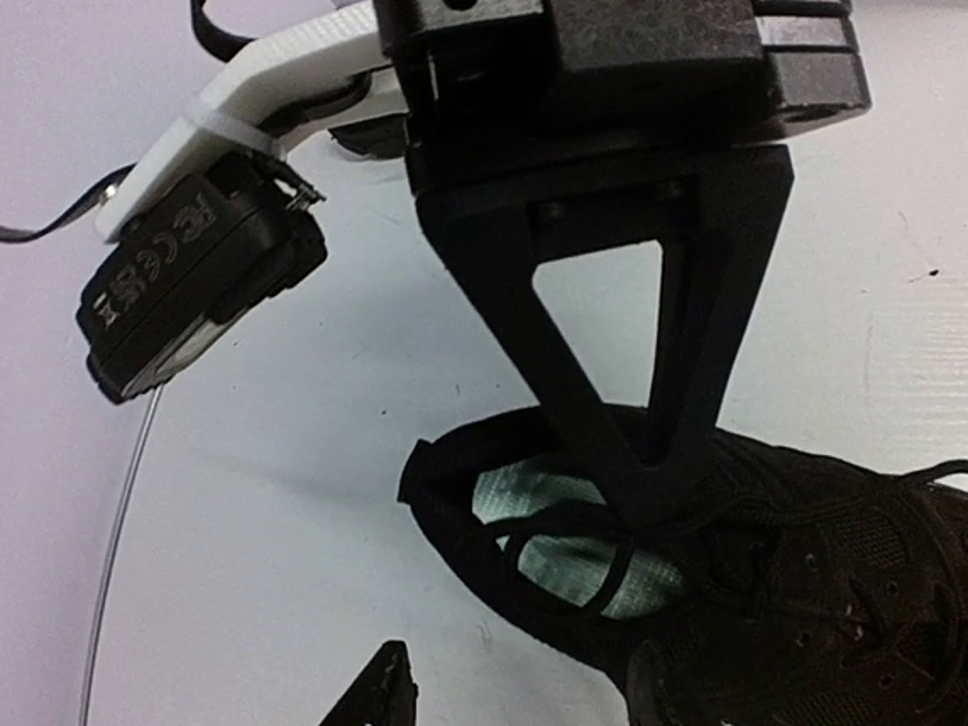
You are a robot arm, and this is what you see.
> Where is the shoe at pixel <840, 610> left-right relative to the gripper fingers, and how far, in centimetres? A rough figure will do. Format: JSON Count right as positive.
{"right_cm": 8}
> Is the shoe at pixel <840, 610> beyond where the jaws end up after a 0.93 cm advance along their pointing direction? Format: JSON
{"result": true}
